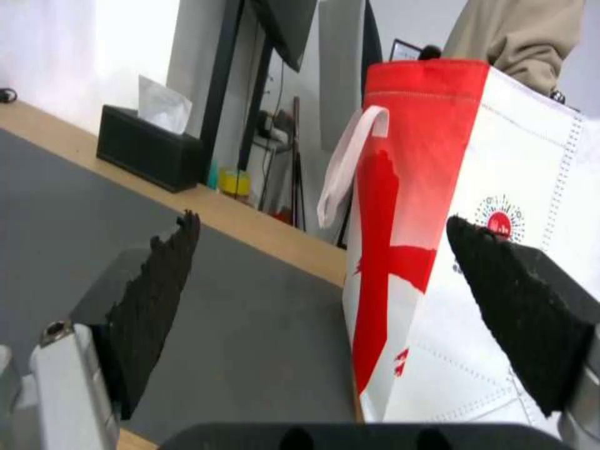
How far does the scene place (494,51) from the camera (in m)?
0.81

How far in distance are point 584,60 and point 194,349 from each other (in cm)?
347.3

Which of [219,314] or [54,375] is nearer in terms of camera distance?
[54,375]

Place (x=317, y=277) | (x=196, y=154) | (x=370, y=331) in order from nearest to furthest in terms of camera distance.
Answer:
(x=370, y=331) < (x=317, y=277) < (x=196, y=154)

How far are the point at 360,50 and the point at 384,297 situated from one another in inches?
55.24

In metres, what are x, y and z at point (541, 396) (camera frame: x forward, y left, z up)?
(0.082, -0.065, -0.035)

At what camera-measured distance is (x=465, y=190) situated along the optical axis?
10.62 inches

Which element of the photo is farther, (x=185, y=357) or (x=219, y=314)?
(x=219, y=314)

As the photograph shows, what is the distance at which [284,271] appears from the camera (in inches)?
23.37

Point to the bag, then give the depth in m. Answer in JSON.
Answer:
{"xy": [450, 188], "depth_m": 0.271}

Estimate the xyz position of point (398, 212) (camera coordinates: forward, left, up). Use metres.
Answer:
(0.304, -0.097, 0.009)

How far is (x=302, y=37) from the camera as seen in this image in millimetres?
1461

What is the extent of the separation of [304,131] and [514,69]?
2.21 m

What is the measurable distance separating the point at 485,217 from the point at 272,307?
31.4 cm

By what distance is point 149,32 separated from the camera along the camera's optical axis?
80.8 cm

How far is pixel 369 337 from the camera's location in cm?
32.9

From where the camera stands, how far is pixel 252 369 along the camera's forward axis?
1.184ft

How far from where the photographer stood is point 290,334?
444mm
